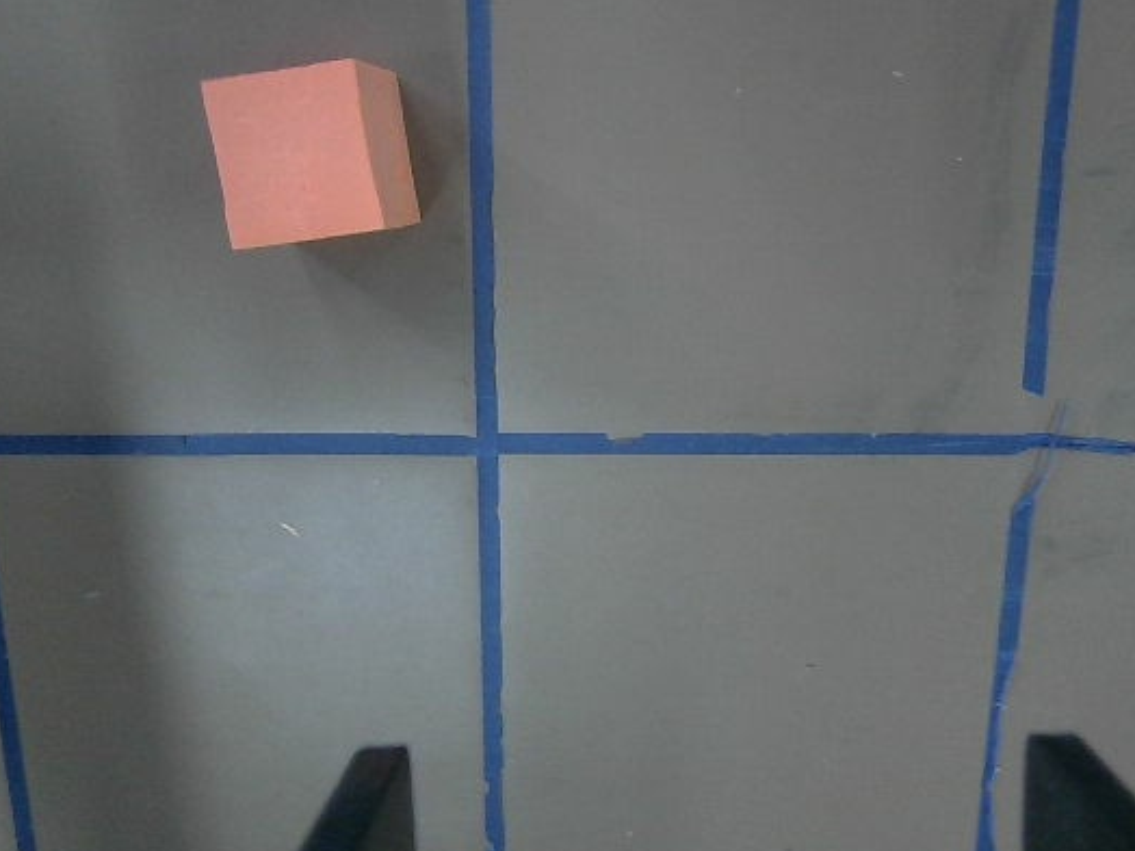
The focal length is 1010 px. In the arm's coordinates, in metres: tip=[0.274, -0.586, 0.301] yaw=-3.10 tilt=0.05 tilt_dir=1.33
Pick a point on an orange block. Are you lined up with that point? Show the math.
Orange block: at (312, 154)
Going straight down, the gripper lands at: (677, 433)
Gap right in the image ≈ -0.133 m
Gap up in the image ≈ 0.120 m
Image right, in the arm's axes = (cos(yaw), sin(yaw)) = (cos(-3.10), sin(-3.10)) = (-0.999, -0.042)
Image up, in the arm's axes = (-sin(yaw), cos(yaw)) = (0.042, -0.999)
Move = gap right × image right + gap up × image up = -0.133 × (-0.999, -0.042) + 0.120 × (0.042, -0.999) = (0.138, -0.114) m
Goal = tip + move = (0.274, -0.586) + (0.138, -0.114) = (0.412, -0.700) m
Distance to move = √(0.138² + (-0.114)²) = 0.179 m
Lined up (within 0.02 m)? 0.179 ≥ 0.02, so no
